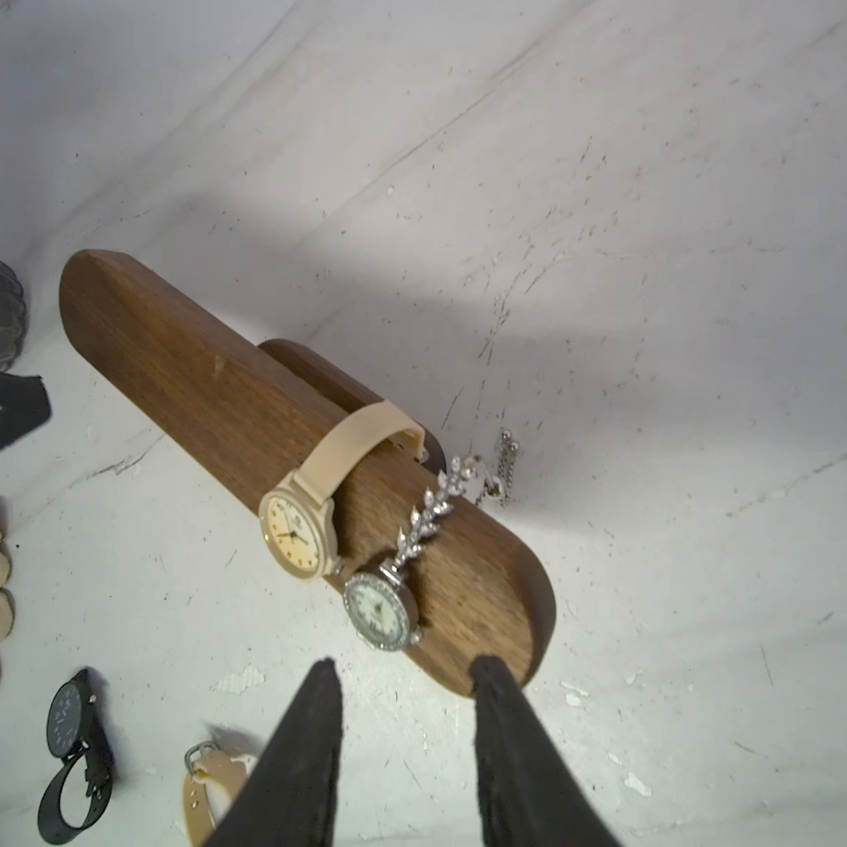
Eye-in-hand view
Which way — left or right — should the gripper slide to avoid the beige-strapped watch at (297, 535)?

Right.

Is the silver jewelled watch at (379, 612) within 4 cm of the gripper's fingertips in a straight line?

No.

